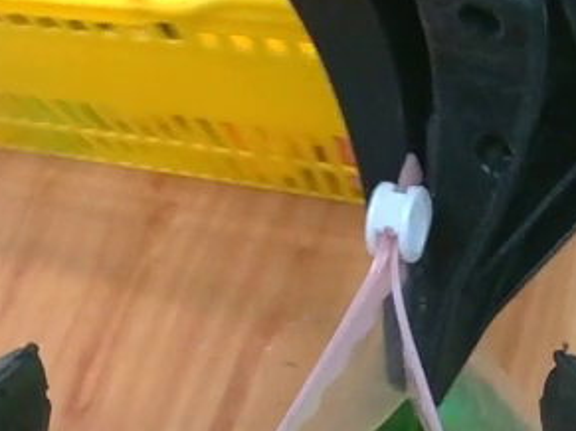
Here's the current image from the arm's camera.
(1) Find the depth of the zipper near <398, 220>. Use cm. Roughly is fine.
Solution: roughly 18cm
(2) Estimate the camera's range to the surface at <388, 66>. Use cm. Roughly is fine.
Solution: roughly 17cm
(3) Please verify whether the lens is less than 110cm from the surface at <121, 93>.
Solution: yes
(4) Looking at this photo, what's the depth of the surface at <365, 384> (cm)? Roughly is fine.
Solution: roughly 19cm
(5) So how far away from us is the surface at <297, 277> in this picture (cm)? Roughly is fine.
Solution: roughly 52cm
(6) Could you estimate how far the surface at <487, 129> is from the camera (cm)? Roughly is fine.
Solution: roughly 16cm
